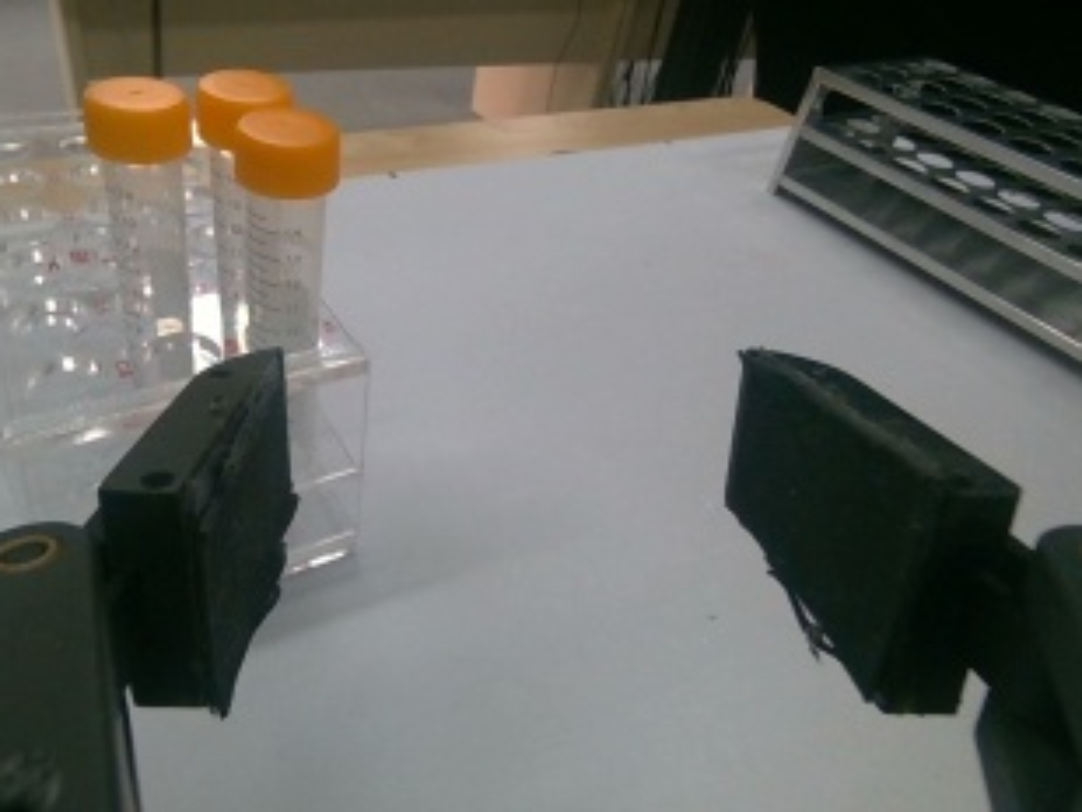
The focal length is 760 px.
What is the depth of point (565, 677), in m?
0.20
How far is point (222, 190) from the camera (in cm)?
17.3
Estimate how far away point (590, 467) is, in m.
0.26
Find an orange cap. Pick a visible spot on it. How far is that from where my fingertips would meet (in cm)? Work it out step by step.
Where the fingertips would meet: at (501, 405), depth ≈ 11.2 cm
Orange cap: at (138, 113), depth ≈ 15.0 cm
Ahead = object depth − fingertip depth = 15.0 − 11.2 = 3.8 cm
Right of the fingertips ≈ -6.8 cm
Down from the fingertips ≈ -5.7 cm
Distance = √(ahead² + right² + down²) = √(3.8² + (-6.8)² + (-5.7)²) = 9.7 cm
